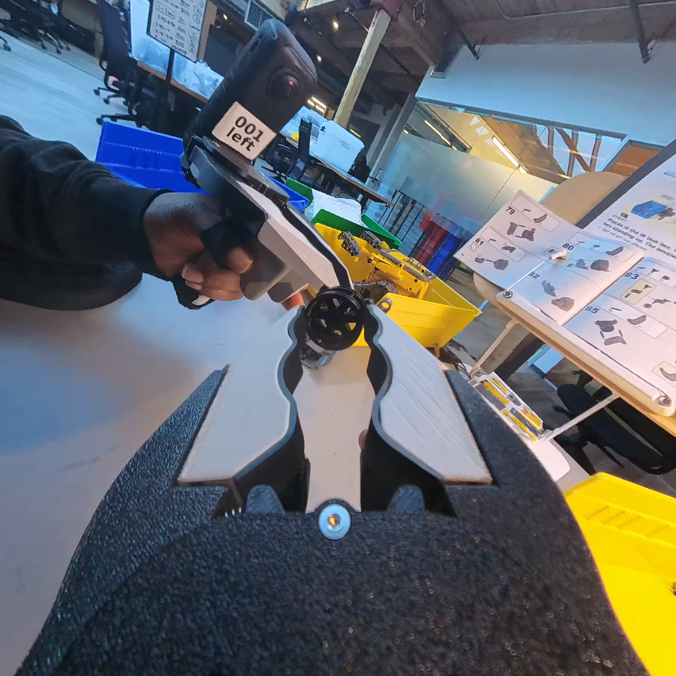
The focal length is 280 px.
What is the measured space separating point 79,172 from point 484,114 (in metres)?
5.765

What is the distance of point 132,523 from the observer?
5.5 cm

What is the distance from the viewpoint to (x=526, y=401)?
2531 mm

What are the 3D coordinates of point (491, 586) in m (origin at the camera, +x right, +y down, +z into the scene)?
(0.024, 0.039, 0.044)

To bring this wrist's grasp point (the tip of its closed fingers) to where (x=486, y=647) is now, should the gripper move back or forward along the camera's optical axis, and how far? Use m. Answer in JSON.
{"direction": "back", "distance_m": 0.114}

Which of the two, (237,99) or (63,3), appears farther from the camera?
(63,3)

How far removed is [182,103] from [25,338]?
2962mm

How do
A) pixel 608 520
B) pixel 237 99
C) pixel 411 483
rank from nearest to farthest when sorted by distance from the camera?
pixel 411 483, pixel 237 99, pixel 608 520

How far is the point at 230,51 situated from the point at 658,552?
22.804 feet

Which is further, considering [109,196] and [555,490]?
[109,196]

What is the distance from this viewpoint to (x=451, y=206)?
4.689 meters

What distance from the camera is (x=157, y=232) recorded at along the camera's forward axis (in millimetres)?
213

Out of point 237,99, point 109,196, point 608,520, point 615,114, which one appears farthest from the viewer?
point 615,114

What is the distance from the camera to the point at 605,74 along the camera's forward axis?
10.175ft

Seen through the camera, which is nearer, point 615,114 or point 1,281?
point 1,281

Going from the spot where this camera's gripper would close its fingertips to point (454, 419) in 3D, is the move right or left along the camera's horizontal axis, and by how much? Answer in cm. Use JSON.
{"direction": "right", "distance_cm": 3.1}

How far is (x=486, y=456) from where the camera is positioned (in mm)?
67

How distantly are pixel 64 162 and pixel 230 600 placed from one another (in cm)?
31.7

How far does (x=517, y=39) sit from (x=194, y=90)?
453.8 centimetres

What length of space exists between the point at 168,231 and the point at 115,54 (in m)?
3.937

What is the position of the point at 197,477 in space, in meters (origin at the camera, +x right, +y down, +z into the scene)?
(-0.031, 0.031, 0.063)

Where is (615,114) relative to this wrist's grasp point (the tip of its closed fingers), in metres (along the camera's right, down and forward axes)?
(2.929, -2.336, 2.835)

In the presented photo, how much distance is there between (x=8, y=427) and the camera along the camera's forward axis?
0.537 ft

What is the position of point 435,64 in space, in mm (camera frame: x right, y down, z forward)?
(1691, -4732, 4909)

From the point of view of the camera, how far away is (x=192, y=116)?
2.323 meters

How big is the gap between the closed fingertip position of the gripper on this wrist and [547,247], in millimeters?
403

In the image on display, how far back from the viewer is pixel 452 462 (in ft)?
0.216
